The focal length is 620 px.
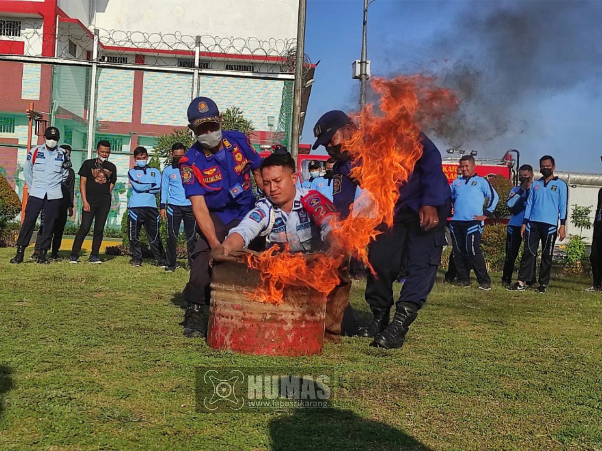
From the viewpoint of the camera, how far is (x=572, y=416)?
11.7 feet

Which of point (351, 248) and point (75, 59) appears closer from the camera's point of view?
point (351, 248)

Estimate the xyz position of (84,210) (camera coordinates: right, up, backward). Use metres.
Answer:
(-3.91, 0.28, -11.15)

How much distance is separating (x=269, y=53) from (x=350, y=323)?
66.6ft

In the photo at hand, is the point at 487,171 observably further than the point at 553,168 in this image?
Yes

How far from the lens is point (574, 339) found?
5.92 metres

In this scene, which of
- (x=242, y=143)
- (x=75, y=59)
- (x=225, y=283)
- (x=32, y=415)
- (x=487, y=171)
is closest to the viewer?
(x=32, y=415)

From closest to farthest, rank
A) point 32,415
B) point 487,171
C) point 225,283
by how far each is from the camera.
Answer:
point 32,415
point 225,283
point 487,171

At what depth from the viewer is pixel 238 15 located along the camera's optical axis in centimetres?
2814

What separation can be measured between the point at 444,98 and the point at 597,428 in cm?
288

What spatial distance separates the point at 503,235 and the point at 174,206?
24.2 ft

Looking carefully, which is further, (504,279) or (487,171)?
(487,171)

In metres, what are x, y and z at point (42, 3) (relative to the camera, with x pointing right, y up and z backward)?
(-10.13, 8.70, -24.20)

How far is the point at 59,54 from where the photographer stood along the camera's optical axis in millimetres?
23403

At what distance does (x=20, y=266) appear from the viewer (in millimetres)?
9686

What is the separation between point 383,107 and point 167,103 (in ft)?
48.1

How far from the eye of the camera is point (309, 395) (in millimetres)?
3754

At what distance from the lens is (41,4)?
953 inches

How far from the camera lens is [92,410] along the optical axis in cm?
330

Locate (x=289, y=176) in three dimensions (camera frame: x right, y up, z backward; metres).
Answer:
(-0.09, 0.39, -4.90)

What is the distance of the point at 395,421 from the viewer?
336cm

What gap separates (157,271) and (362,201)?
609cm

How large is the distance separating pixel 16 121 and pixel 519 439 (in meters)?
19.5
